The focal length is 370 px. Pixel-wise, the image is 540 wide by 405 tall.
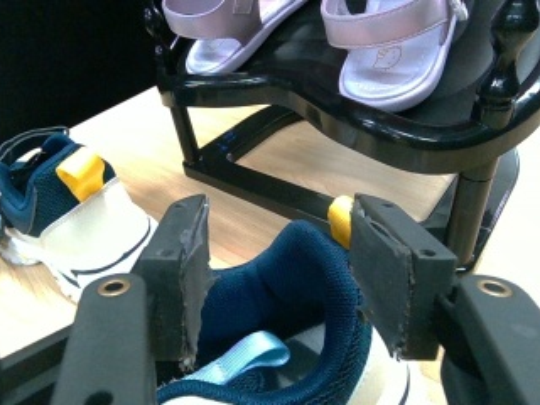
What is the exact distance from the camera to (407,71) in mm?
193

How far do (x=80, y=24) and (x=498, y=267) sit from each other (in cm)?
118.3

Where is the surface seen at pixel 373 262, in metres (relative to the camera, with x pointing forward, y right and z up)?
(0.088, 0.024, -0.014)

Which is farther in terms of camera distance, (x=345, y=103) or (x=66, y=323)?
(x=66, y=323)

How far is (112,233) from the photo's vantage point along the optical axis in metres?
0.241

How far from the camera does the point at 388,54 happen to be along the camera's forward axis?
20.2 centimetres

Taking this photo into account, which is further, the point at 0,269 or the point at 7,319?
the point at 0,269

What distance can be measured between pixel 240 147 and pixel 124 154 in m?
0.148

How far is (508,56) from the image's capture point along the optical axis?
6.03 inches

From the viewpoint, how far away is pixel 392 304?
8.0cm

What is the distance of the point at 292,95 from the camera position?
0.231 meters

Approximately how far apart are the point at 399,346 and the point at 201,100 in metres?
0.231

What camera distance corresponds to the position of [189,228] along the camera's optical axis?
8.4cm

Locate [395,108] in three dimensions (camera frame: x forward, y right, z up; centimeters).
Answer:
(19.3, 6.5, 4.8)

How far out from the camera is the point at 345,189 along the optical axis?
319mm

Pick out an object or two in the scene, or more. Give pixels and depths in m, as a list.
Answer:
- heel collar (289, 286): 0.154 m

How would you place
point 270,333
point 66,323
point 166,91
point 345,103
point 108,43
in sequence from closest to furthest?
point 270,333, point 345,103, point 66,323, point 166,91, point 108,43

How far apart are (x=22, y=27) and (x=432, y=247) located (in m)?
1.182
